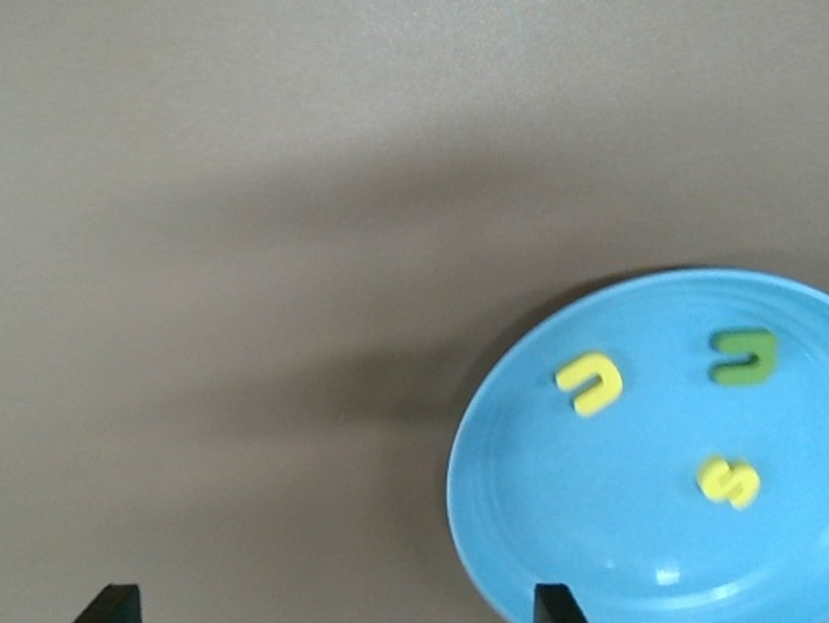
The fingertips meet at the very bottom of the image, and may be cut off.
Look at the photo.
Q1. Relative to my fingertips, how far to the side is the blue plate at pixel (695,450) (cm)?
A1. Roughly 14.9 cm right for the blue plate at pixel (695,450).

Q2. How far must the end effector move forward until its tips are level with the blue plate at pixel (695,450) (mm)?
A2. Roughly 131 mm ahead of the tips.

